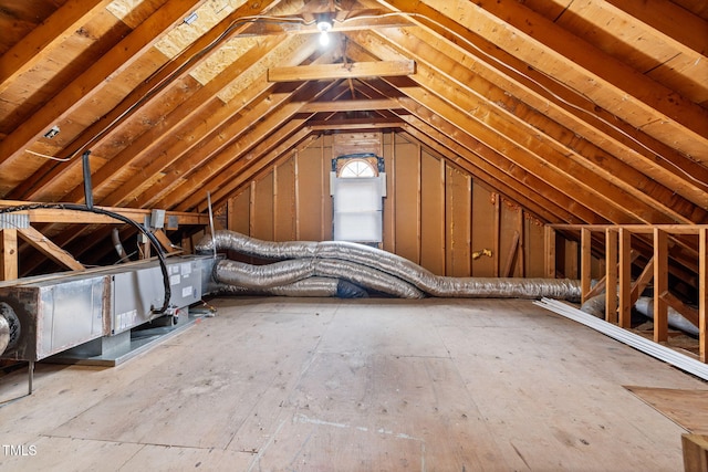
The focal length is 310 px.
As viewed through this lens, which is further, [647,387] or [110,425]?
[647,387]

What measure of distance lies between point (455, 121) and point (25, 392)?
379 centimetres

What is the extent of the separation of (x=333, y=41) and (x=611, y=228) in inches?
132

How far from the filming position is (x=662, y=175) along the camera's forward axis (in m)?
2.07

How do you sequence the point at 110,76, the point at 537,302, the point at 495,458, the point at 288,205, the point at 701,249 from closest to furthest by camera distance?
the point at 495,458
the point at 110,76
the point at 701,249
the point at 537,302
the point at 288,205

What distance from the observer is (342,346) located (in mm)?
2445

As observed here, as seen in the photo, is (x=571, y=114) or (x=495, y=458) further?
(x=571, y=114)

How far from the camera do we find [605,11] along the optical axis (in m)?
1.33

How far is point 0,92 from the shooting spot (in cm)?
162

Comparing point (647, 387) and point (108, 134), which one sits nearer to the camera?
point (647, 387)

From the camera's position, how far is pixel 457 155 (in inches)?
170

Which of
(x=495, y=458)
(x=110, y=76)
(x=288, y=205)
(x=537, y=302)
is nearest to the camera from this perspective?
(x=495, y=458)

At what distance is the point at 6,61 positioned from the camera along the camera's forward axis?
1532mm

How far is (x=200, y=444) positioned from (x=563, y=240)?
5166 millimetres

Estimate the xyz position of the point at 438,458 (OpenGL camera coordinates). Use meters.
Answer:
(0.35, -0.91, -1.26)

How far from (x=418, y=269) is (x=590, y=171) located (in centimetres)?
214

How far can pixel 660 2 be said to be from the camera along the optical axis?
3.95 ft

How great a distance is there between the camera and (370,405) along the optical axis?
163 cm

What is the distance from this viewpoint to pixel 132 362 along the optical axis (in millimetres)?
2186

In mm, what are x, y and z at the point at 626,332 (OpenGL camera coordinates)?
(2385, -842, -2703)

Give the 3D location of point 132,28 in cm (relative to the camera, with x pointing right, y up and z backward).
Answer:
(-129, 121, -180)

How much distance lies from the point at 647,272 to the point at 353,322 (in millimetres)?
2800

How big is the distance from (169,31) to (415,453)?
2.54 meters
